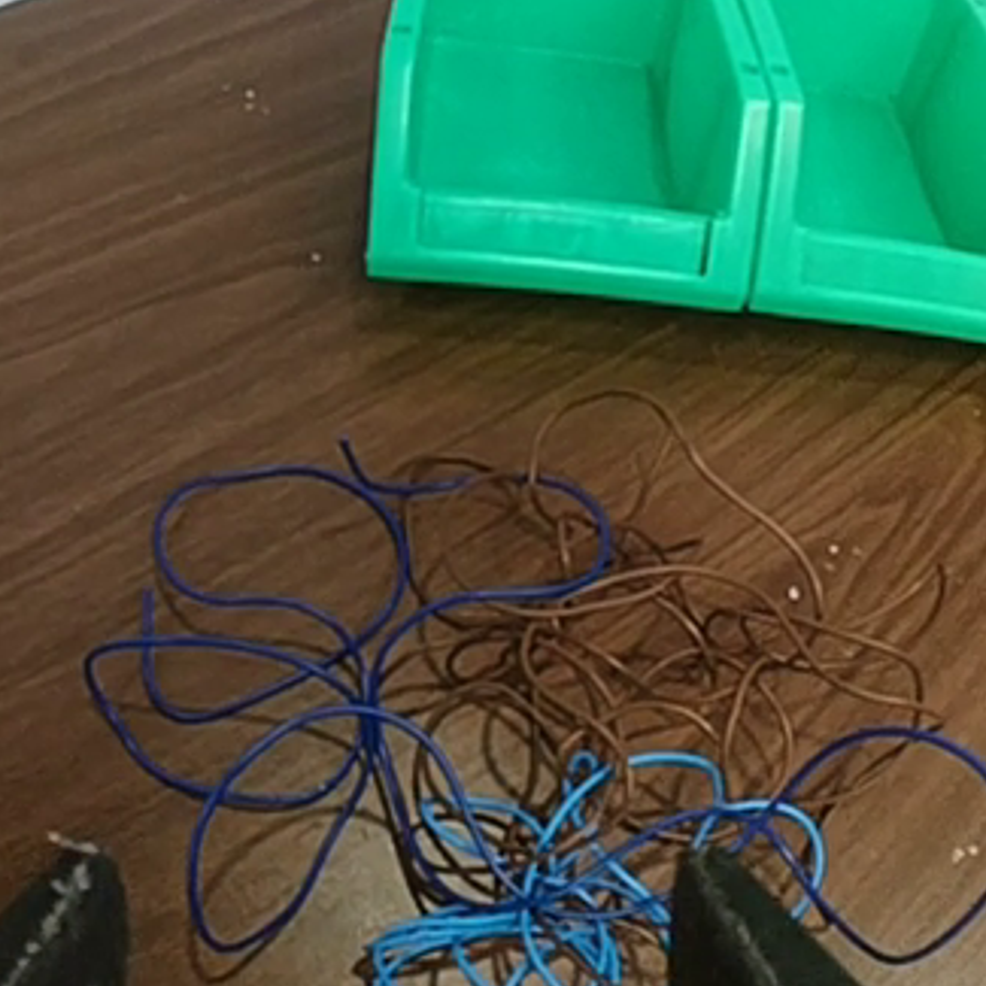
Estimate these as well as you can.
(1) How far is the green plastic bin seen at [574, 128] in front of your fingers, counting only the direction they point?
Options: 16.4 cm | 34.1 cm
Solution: 34.1 cm
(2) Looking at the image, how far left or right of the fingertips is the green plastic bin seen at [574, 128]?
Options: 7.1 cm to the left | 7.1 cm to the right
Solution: 7.1 cm to the right
